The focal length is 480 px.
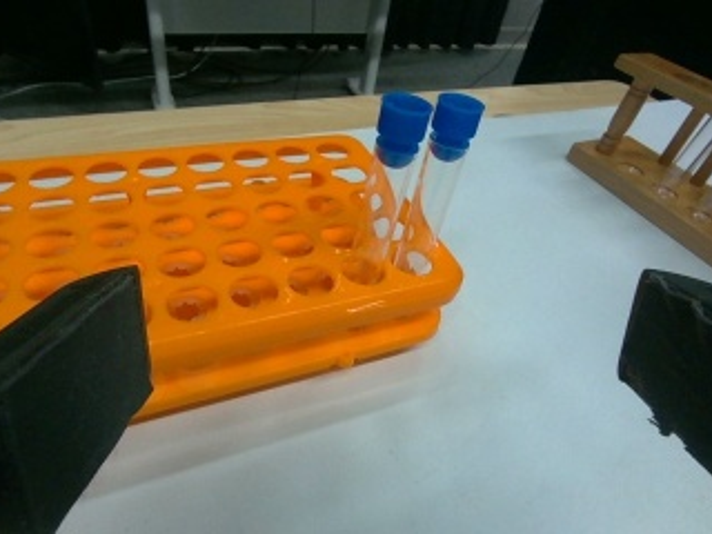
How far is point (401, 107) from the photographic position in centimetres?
14.7

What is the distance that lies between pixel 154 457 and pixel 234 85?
1813mm

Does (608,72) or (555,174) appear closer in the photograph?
(555,174)

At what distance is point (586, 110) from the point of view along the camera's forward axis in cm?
48.9

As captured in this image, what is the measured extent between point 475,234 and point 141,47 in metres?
1.986

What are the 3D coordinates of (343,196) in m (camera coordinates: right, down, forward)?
(-0.006, -0.033, 0.231)

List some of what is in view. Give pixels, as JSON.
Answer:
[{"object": "rack", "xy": [143, 256]}]

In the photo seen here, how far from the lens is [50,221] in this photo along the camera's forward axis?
7.38 inches

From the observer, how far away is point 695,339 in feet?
0.237

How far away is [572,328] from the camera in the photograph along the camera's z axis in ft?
0.852

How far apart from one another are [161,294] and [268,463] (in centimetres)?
7.5

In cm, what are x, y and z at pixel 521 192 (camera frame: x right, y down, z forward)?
(11.9, -5.4, 35.3)

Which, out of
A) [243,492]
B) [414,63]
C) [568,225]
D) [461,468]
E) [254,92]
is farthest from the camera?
[414,63]

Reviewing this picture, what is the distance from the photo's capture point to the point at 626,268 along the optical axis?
0.305m

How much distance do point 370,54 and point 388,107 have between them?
1.731m

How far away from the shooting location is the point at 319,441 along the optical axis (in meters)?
0.190

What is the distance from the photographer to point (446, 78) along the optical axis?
2.137 metres

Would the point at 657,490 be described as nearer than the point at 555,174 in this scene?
Yes
